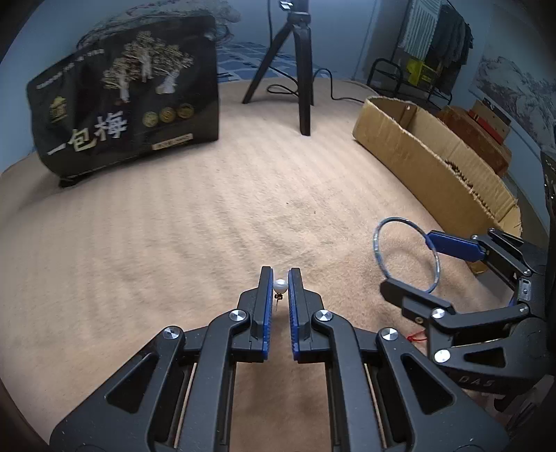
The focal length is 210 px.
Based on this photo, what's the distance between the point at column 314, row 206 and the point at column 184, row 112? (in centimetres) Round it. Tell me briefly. Looks like 16 cm.
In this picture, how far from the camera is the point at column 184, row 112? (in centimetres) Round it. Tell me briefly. Maybe 19 cm.
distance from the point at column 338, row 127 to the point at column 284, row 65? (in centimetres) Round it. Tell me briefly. About 47 cm, straight-line.
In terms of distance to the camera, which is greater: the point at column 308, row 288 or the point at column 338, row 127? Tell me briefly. Probably the point at column 338, row 127.
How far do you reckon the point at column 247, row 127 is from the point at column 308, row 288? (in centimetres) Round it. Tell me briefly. Looks like 21 cm.
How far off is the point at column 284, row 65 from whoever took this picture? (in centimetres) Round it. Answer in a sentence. That's 57 cm.
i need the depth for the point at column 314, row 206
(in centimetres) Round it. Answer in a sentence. It's roughly 19 cm from the lens.
